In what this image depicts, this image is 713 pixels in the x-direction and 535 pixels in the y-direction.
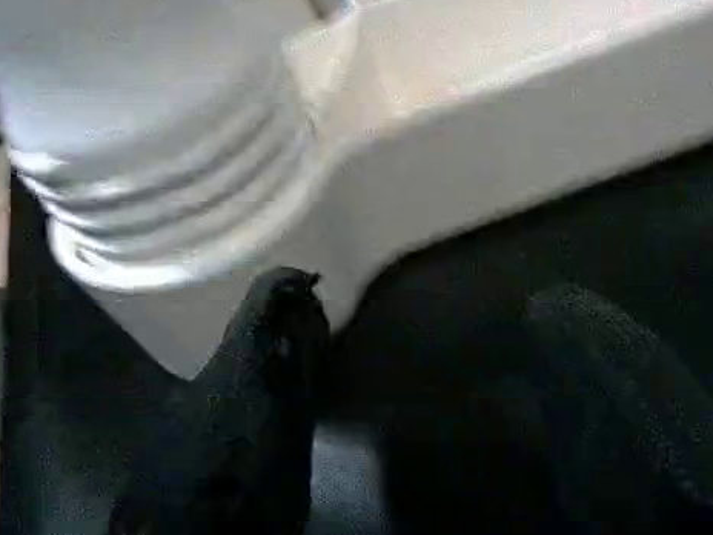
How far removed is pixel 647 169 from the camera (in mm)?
174

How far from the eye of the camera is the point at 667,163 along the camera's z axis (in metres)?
0.173

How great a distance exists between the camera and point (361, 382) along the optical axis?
0.150 meters

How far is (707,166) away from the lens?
169 mm

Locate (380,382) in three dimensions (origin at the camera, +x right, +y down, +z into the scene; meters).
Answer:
(0.006, 0.028, 0.149)

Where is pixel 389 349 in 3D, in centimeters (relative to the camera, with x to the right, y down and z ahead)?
(0.8, 2.1, 15.4)

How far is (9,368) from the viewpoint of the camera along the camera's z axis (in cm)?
17.6

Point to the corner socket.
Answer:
(182, 211)

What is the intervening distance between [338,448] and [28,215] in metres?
0.150

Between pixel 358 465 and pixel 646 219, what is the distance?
100 millimetres

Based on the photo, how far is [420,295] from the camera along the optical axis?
163 millimetres

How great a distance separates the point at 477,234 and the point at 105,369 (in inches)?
4.29

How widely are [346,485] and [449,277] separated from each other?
0.061 metres

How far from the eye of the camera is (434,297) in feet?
0.531

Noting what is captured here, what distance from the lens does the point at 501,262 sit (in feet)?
0.537
